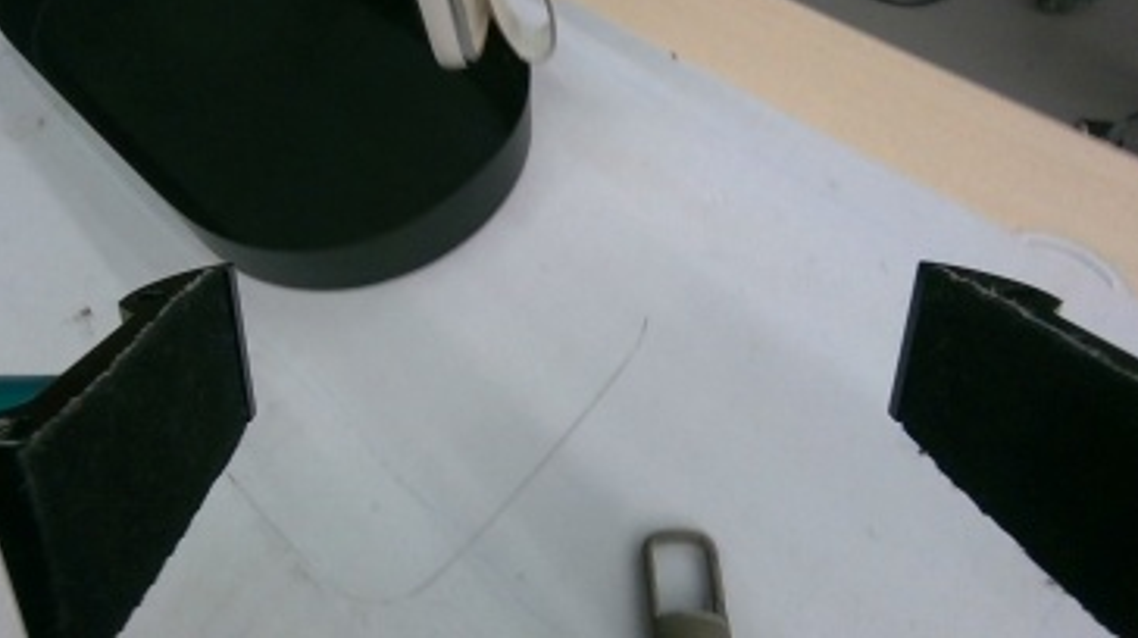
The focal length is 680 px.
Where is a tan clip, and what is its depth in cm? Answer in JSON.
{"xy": [683, 592], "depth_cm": 19.1}
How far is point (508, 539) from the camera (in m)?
0.203
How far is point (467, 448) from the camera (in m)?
0.218
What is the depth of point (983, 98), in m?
0.292
